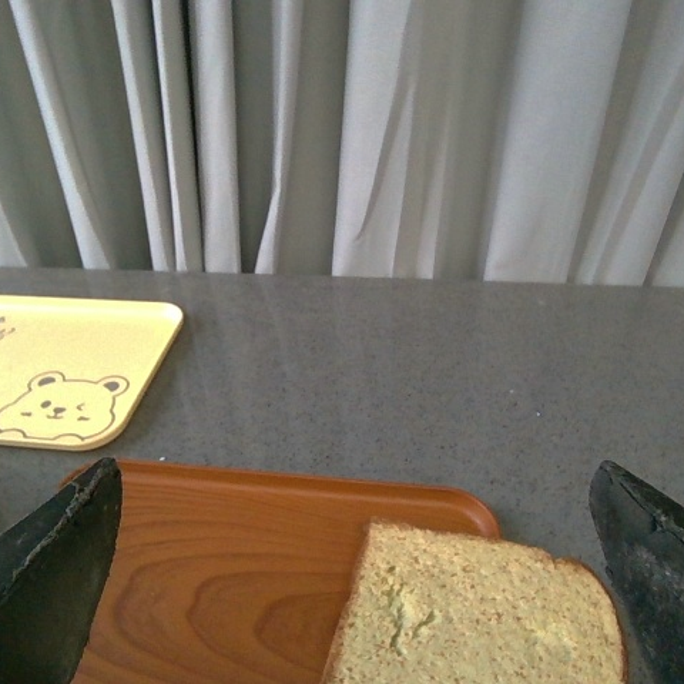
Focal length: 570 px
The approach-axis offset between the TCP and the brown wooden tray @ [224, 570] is 16.5 cm.
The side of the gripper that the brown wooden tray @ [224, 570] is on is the left.
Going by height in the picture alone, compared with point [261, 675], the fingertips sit higher.
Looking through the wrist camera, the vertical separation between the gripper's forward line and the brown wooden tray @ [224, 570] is 23.2 cm down.
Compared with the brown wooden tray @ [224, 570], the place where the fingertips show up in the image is higher.
